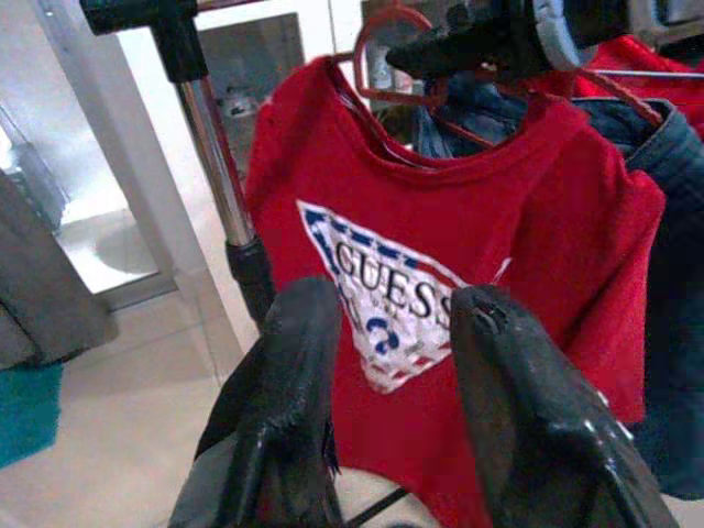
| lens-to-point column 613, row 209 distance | 27.0 cm. |
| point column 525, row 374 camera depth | 6.6 cm. |
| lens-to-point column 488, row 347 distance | 7.5 cm. |
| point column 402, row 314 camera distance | 44.4 cm. |
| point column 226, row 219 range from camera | 31.6 cm. |
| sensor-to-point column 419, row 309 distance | 42.6 cm. |
